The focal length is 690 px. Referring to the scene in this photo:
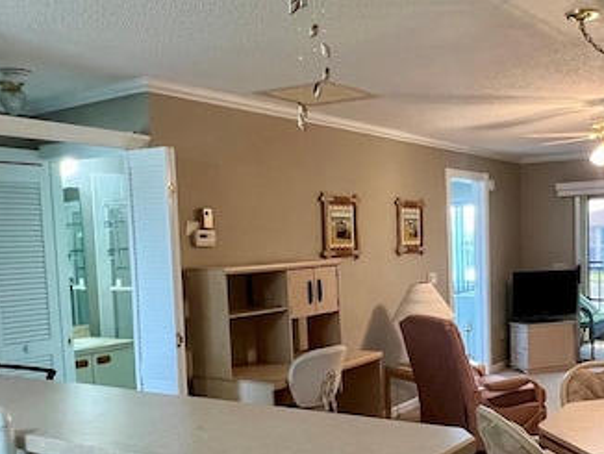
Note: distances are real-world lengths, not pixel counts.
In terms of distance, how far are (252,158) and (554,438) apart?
2.77m

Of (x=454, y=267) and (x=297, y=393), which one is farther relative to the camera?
(x=454, y=267)

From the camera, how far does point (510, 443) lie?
223 centimetres

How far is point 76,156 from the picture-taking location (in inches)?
163

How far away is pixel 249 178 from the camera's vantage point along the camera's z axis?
4.55 metres

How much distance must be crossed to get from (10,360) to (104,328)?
41.9 inches

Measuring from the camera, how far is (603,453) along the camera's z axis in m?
2.22

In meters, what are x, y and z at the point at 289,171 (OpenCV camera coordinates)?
(-0.07, -0.37, 4.86)

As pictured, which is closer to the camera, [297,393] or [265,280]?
[297,393]

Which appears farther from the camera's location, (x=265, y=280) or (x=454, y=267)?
(x=454, y=267)

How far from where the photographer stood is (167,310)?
380 centimetres

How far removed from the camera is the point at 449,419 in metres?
4.41

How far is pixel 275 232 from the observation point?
15.4 ft

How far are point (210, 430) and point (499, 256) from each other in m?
6.24

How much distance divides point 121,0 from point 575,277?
19.4 feet

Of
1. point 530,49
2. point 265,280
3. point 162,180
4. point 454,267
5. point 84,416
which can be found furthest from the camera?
point 454,267

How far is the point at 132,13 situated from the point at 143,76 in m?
1.06

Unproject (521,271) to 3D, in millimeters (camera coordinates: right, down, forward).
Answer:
(2514, 502, 7665)

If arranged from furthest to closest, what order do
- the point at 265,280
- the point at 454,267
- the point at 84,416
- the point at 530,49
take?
the point at 454,267, the point at 265,280, the point at 530,49, the point at 84,416

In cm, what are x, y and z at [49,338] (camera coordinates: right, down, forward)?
(-142, 65, 418)

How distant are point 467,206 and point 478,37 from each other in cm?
436

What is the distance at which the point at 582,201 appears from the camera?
754cm

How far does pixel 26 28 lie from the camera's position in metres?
3.08
